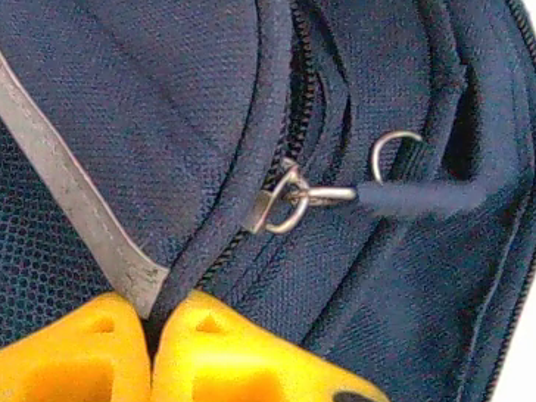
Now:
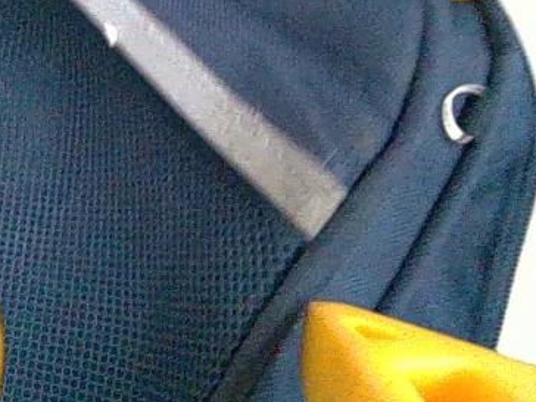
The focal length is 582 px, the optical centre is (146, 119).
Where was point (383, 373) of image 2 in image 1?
on the gripper
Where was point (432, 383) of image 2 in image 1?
on the gripper
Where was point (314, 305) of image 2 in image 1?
on the gripper
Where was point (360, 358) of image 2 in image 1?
on the gripper
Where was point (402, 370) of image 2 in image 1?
on the gripper
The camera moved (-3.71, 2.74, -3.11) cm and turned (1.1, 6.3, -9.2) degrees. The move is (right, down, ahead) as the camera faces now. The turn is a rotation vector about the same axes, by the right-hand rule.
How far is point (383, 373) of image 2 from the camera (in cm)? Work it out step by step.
Match in image 1: it moves with the camera, so can't triangulate
Depth by eye ≈ 6.8 cm
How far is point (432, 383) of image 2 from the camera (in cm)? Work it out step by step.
Match in image 1: it moves with the camera, so can't triangulate
Depth by eye ≈ 7.2 cm
